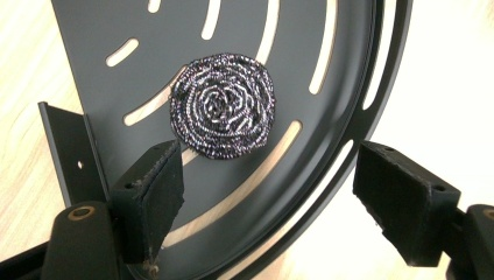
Q1. What depth does the camera see the round steel-wool scourer at [221, 96] at in inches? Format: JSON
A1. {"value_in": 5.0}

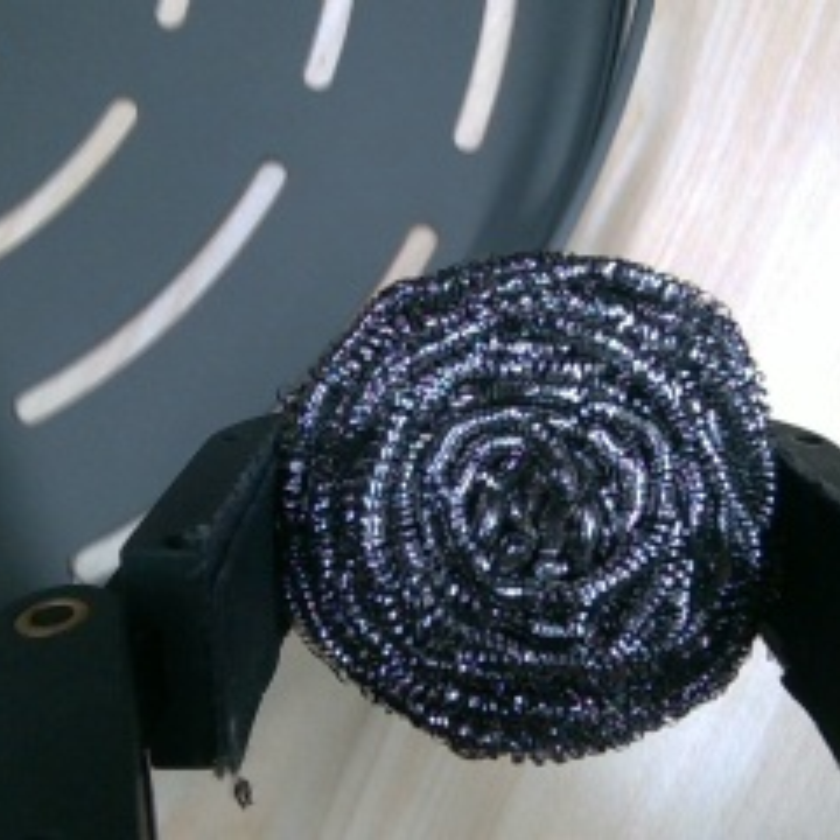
Q2. What depth does the camera see the slotted tray at [8, 358] at in inches? Format: JSON
A2. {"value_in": 7.2}

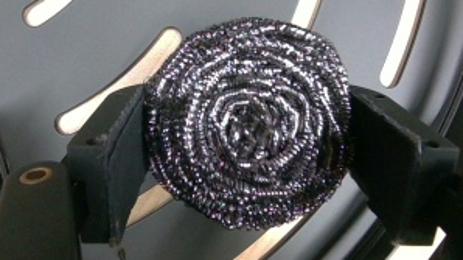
Q3. What depth does the camera see the round steel-wool scourer at [247, 101] at in inches? Format: JSON
A3. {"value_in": 3.0}

